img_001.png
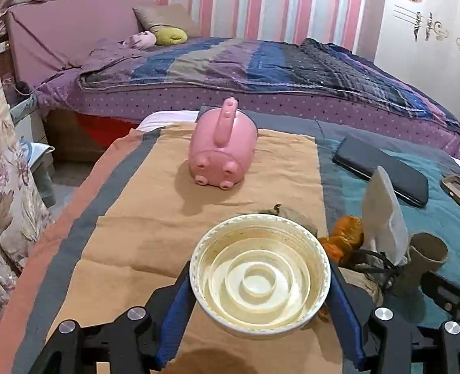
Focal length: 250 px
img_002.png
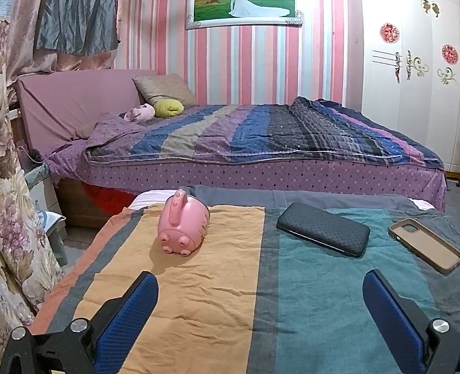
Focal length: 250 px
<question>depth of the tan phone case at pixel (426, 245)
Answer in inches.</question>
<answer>12.8 inches.</answer>
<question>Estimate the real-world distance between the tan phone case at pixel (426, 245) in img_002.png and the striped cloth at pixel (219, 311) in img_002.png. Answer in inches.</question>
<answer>14.1 inches.</answer>
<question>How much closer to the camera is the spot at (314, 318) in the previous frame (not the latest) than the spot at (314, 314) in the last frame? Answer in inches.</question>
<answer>3.5 inches.</answer>
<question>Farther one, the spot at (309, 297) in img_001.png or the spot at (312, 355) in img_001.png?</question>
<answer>The spot at (312, 355) in img_001.png.</answer>
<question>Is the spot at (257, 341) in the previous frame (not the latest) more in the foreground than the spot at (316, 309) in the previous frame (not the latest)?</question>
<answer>No.</answer>
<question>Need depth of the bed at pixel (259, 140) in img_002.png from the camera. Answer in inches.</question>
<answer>39.2 inches.</answer>
